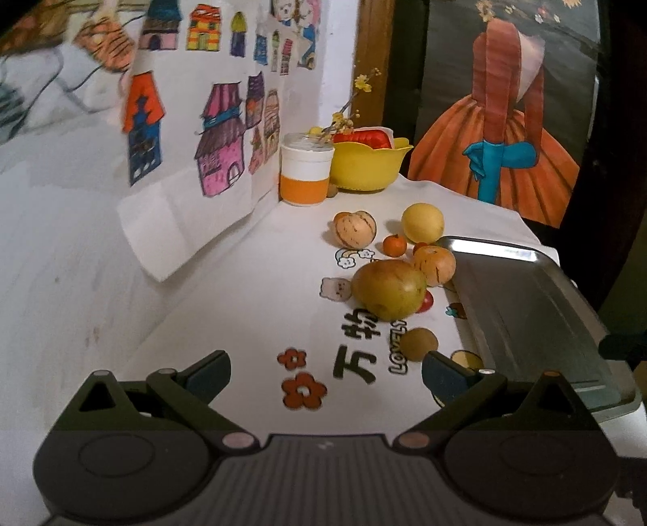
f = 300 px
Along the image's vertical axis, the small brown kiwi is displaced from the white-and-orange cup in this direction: down.
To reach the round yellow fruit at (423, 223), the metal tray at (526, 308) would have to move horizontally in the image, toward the left.
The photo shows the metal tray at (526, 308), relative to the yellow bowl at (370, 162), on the right.
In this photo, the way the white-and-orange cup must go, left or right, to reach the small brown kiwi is right.
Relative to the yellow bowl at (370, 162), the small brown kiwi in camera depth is closer.
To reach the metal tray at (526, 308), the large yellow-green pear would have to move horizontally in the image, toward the right.
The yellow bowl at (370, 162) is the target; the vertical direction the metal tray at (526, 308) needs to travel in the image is up.
